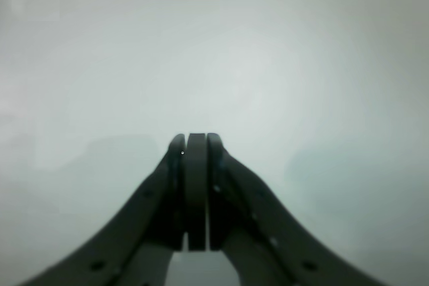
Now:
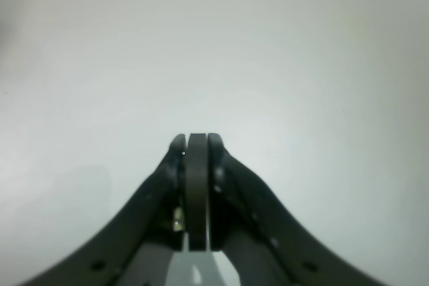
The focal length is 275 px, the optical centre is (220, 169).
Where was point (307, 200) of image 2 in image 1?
[325, 91]
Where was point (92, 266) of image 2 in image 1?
on the gripper
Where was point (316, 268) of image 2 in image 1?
on the gripper
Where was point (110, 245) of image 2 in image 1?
on the gripper
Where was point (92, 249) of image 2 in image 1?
on the gripper
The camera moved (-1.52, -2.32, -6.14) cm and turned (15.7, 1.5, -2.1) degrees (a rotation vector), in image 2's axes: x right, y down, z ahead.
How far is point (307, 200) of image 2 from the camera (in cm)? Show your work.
In image 1: (325, 91)
Lens distortion: small
With the camera's turn undone = (325, 91) rotated by (-15.7, -1.5, 2.1) degrees = (315, 172)
Shift in y = 172 − 200 = -28 px
Pixels from centre = 172 − 169 = 3 px
Depth = (focal length × move down − pixels from centre × move ahead) ÷ shift = (275 × (-2.32) − 3 × (-6.14)) ÷ (-28) = (-638 − (-18.42)) ÷ (-28) = -619.58 ÷ (-28) = 22.1 cm
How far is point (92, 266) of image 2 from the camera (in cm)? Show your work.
In image 1: it moves with the camera, so can't triangulate
Depth ≈ 5.7 cm
